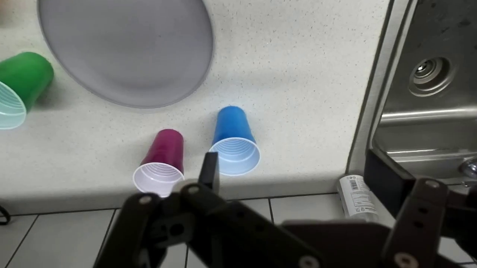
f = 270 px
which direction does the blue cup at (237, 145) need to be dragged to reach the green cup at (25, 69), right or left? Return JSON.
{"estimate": "left"}
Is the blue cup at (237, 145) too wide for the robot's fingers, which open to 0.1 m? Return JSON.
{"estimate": false}
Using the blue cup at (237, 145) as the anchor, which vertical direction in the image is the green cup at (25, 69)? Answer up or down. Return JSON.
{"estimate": "up"}
